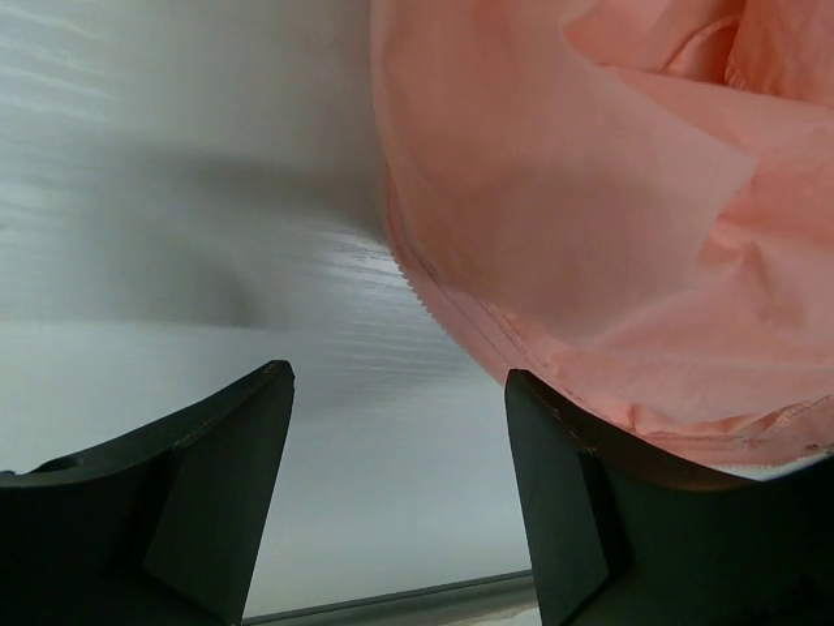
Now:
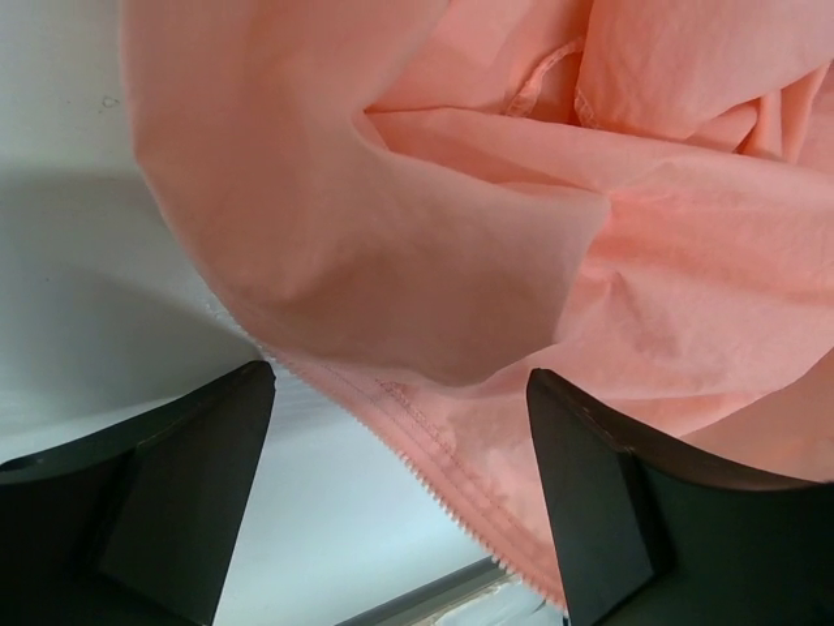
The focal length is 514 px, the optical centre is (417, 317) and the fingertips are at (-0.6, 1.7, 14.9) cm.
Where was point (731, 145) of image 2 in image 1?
out of view
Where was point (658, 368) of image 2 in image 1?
[780, 339]
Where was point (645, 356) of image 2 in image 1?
[768, 327]
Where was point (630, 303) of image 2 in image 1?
[761, 272]
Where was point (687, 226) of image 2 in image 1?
[829, 199]
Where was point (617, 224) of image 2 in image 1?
[754, 197]
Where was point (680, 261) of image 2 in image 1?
[818, 235]
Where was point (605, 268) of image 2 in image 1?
[739, 236]
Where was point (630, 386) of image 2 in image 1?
[748, 355]
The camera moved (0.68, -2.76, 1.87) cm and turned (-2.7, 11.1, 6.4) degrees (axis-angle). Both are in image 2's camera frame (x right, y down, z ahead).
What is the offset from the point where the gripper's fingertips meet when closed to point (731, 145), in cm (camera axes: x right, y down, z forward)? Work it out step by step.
Same point in image 1: out of view, so can't triangulate
Depth ≈ 13.8 cm
Right of the camera ≈ 8.6 cm
Down from the camera ≈ -4.7 cm
Offset = (right, down, depth) - fingertips = (8.6, -4.7, 13.8) - (-0.6, 1.7, 14.9) = (9.2, -6.4, -1.1) cm
Between the fingers? no
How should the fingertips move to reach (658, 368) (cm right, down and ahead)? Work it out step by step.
Same point in image 1: (780, 339)
Lens distortion: small
Without the rotation = (780, 339) rotated by (2.7, -11.1, -6.4) degrees = (647, 283)
Parallax in y = 283 - 368 = -85 px
Pixels from centre = 283 - 317 = -34 px
Depth = (focal length × move down - pixels from centre × move ahead) / parallax = (514 × (-2.76) - (-34) × 1.87) / (-85) = (-1418.64 - (-63.58)) / (-85) = -1355.06 / (-85) = 15.9 cm
Right of the camera = (x - centre x) × depth / focal length = (658 - 417) × 15.9 / 514 = 7.5 cm
Down from the camera = (y - centre y) × depth / focal length = (368 - 317) × 15.9 / 514 = 1.6 cm
Offset = (right, down, depth) - fingertips = (7.5, 1.6, 15.9) - (-0.6, 1.7, 14.9) = (8.1, -0.1, 1.0) cm
Between the fingers? no
